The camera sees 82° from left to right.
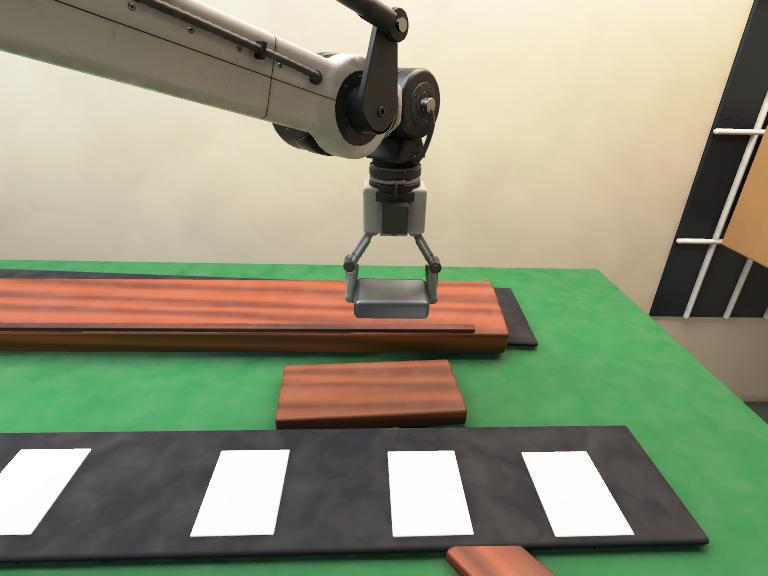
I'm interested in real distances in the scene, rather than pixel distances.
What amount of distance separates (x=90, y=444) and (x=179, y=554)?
23.0 centimetres

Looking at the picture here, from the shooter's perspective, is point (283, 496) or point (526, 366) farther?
point (526, 366)

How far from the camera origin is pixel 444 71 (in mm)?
1262

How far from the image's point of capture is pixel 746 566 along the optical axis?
1.582ft

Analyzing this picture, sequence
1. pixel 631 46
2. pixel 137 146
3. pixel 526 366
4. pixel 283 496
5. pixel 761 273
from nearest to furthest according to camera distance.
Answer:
pixel 283 496
pixel 526 366
pixel 631 46
pixel 137 146
pixel 761 273

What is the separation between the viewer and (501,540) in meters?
0.485

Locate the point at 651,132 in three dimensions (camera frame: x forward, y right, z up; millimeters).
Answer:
(1346, 814, 473)

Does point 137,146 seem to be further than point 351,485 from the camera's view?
Yes

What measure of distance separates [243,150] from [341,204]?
337 millimetres

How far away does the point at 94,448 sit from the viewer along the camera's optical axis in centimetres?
58.6

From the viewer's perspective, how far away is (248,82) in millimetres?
327

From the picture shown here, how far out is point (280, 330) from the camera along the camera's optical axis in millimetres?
775

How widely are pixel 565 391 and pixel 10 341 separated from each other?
38.08 inches

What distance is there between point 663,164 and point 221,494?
151.5cm

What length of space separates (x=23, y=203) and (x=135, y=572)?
142.2 cm

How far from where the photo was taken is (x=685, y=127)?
1.341 meters

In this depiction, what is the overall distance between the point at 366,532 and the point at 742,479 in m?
0.504

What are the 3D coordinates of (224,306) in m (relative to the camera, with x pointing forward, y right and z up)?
(0.832, -0.300, -0.035)

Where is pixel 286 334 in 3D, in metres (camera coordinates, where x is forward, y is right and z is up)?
(0.780, -0.172, -0.082)

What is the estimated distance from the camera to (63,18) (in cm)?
23.8

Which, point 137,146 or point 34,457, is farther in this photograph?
point 137,146

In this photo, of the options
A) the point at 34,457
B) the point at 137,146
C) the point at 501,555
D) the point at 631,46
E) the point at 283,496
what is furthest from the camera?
the point at 137,146

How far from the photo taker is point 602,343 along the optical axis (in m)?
0.874
